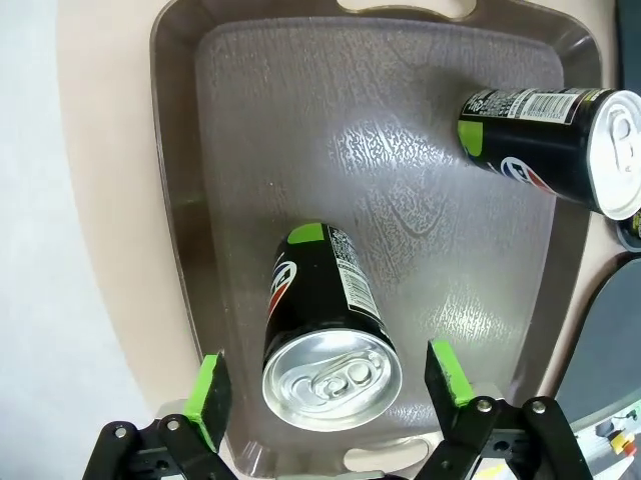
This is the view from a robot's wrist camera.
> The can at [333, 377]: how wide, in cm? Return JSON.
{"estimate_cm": 4.6}
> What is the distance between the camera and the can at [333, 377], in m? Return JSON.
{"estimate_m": 0.127}
